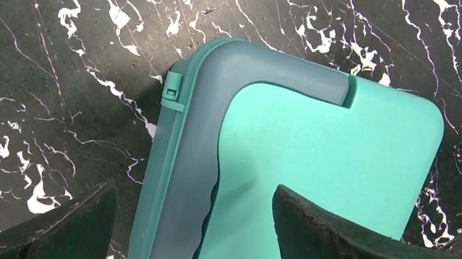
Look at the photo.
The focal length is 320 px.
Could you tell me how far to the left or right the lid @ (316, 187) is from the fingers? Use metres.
Right: 0.067 m
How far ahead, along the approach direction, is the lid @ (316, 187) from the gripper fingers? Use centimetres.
1.4 cm
